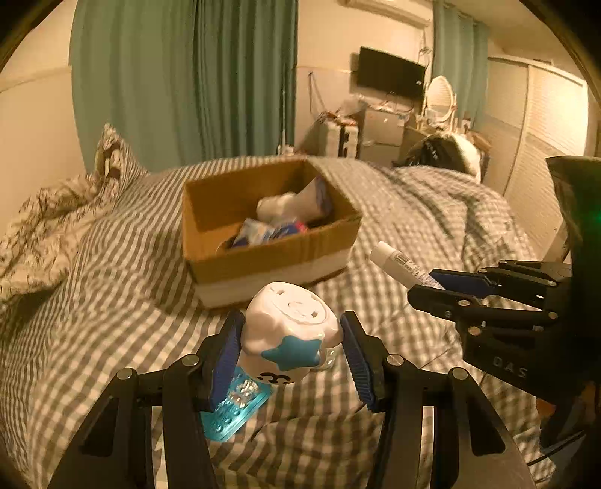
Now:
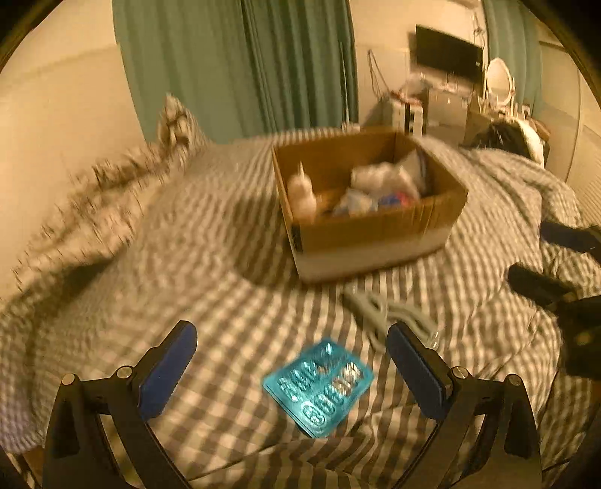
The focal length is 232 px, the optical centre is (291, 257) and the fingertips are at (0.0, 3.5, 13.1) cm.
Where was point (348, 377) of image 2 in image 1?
[245, 392]
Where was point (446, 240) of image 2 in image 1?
[348, 262]
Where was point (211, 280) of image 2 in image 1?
[129, 309]
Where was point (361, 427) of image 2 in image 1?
[257, 435]
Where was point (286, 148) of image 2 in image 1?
[195, 186]
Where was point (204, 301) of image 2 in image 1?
[121, 327]
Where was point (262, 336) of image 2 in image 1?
[166, 357]
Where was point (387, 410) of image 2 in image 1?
[284, 421]
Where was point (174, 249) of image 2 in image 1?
[102, 280]
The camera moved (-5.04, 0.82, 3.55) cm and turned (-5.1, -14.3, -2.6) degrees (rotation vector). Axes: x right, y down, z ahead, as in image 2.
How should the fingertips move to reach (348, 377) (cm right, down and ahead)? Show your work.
In image 1: (245, 392)
Lens distortion: too large to triangulate
Depth by eye: about 18.3 cm
Right of the camera: about 5.1 cm
Down from the camera: about 10.7 cm
Offset = (right, down, depth) - fingertips = (5.1, 10.7, 18.3) - (0.0, 3.5, 13.1) = (5.1, 7.2, 5.2) cm
Is that point where the fingertips would close? no
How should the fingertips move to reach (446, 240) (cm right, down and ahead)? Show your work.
In image 1: (348, 262)
Lens distortion: too large to triangulate
Depth by eye: about 25.9 cm
Right of the camera: about 20.8 cm
Down from the camera: about -2.2 cm
Offset = (right, down, depth) - fingertips = (20.8, -2.2, 25.9) - (0.0, 3.5, 13.1) = (20.8, -5.7, 12.8) cm
Is that point where the fingertips would close? no
